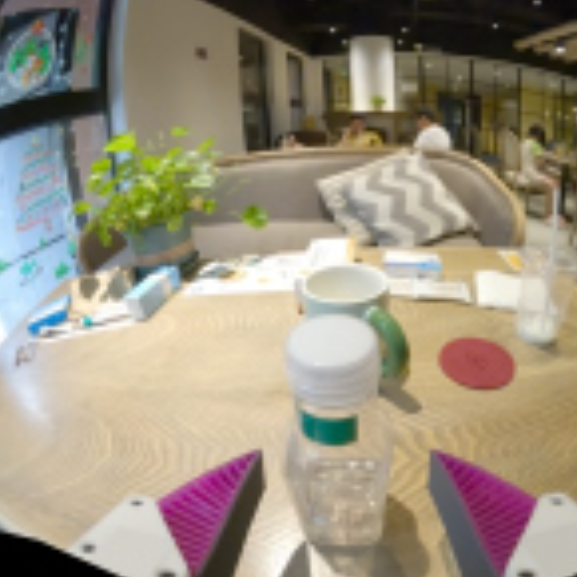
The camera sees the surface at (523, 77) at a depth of 167.9 inches.
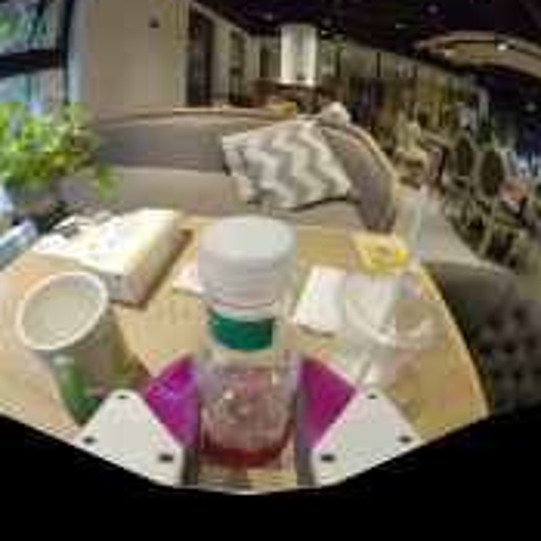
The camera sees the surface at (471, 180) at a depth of 75.8 inches.
